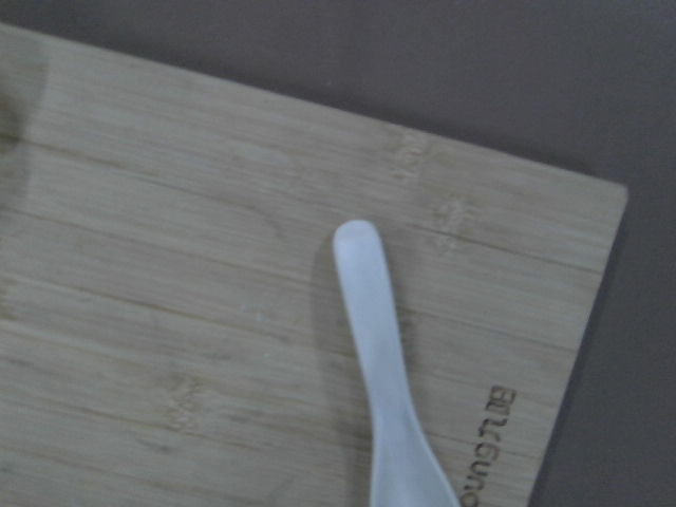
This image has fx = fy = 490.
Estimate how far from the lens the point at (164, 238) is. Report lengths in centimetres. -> 18.5 centimeters.
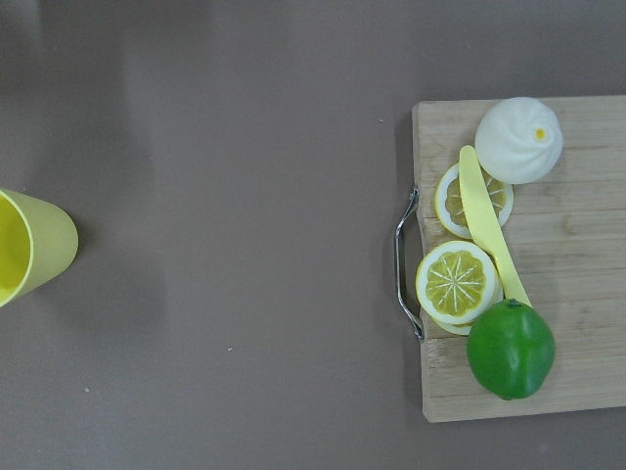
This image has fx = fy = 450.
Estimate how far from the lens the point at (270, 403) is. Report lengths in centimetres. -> 34.6 centimeters.
